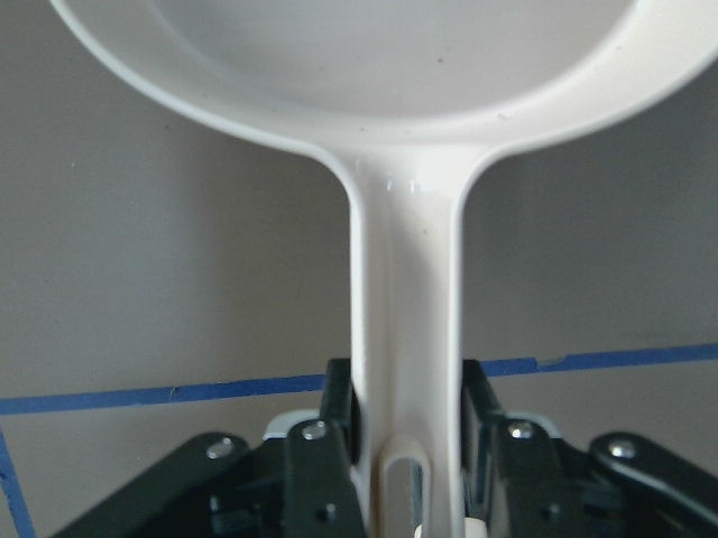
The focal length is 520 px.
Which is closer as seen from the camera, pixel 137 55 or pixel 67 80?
pixel 137 55

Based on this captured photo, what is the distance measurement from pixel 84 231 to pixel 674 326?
11.92 inches

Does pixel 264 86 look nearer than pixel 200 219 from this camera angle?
Yes

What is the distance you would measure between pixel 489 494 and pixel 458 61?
0.146 m

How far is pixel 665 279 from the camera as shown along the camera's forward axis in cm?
27.0

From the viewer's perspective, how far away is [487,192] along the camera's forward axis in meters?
0.253

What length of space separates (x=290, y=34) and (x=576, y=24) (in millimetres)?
102

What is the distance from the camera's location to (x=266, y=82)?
187 millimetres

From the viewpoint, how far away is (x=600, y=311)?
0.893 ft

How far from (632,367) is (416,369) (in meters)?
0.194

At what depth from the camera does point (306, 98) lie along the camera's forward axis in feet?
0.616

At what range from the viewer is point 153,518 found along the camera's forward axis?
8.5 cm

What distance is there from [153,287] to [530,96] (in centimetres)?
18.9

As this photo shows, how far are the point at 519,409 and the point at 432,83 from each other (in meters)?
0.183

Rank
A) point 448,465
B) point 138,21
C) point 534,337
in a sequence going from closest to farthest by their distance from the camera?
1. point 448,465
2. point 138,21
3. point 534,337

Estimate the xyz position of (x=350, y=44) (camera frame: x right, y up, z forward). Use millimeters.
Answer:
(-5, 81, 187)

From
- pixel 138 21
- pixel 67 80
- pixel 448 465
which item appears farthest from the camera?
pixel 67 80

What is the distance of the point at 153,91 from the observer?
0.143m

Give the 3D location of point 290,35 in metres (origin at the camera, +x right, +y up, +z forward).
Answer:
(-0.026, 0.083, 0.186)

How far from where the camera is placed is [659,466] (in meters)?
0.096

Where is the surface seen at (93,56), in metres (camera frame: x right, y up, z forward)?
(-0.116, 0.091, 0.222)

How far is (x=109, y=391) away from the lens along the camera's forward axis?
0.264 meters

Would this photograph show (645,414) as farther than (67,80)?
Yes
